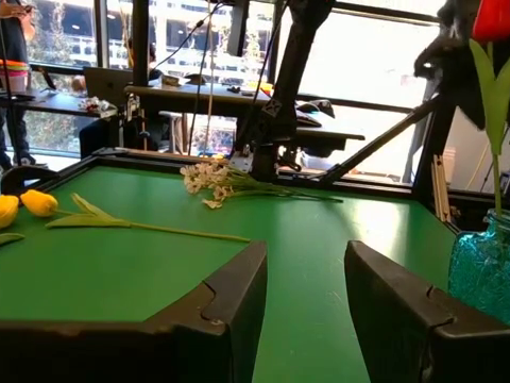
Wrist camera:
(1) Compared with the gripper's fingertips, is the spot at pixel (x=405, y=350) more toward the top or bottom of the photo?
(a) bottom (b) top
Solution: (a)
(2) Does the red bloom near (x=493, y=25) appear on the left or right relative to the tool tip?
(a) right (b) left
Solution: (a)
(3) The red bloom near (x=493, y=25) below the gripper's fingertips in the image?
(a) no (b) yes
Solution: (a)
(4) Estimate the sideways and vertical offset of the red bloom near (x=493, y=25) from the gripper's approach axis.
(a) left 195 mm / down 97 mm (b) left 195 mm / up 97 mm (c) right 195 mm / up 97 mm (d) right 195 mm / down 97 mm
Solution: (c)
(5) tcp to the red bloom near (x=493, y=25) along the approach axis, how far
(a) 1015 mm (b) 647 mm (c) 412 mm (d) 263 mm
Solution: (d)
